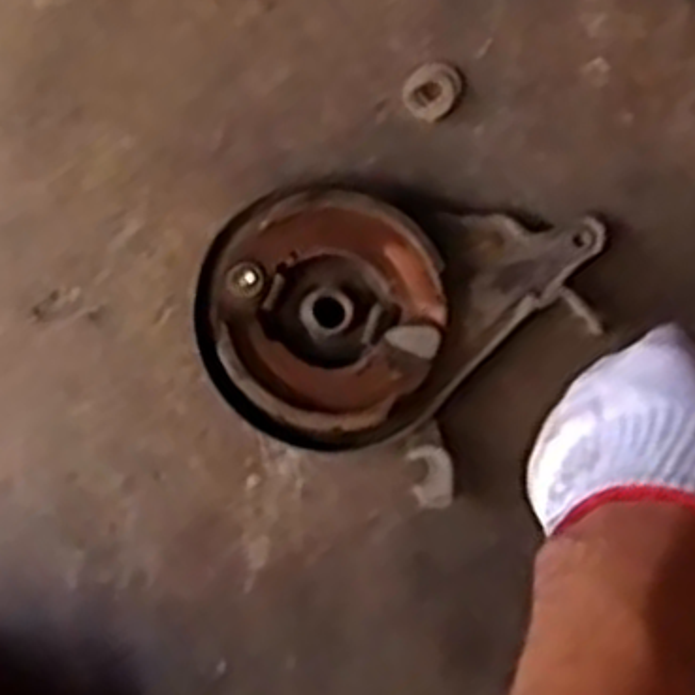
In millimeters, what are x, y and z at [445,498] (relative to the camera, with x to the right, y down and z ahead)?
(43, 66, 587)

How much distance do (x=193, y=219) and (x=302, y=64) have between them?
0.303ft

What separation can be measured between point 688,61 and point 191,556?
0.34m

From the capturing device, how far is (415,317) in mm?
588

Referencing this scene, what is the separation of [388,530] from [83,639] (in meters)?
0.15

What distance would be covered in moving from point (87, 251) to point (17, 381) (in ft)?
0.23

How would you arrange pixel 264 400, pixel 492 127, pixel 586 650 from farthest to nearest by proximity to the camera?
pixel 492 127 → pixel 264 400 → pixel 586 650

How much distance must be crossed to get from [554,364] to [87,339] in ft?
0.71

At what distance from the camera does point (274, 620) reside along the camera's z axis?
23.20 inches

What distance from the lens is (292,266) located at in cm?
58.2

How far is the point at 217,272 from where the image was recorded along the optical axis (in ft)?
1.89

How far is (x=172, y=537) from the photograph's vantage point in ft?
1.93

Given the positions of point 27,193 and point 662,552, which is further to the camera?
point 27,193

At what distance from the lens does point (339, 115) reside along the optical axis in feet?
1.98

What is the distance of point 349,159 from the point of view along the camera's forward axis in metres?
0.61

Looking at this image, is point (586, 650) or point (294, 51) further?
point (294, 51)

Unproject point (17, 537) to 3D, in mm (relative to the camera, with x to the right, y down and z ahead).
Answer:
(-150, 87, 577)

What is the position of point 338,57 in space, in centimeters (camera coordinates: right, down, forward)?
(-0.4, -14.1, 61.0)

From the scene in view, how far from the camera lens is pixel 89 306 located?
58.9cm

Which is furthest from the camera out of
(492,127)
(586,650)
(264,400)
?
(492,127)

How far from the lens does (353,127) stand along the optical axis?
60.5 centimetres

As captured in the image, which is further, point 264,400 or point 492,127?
point 492,127

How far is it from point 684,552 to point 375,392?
18.4 cm
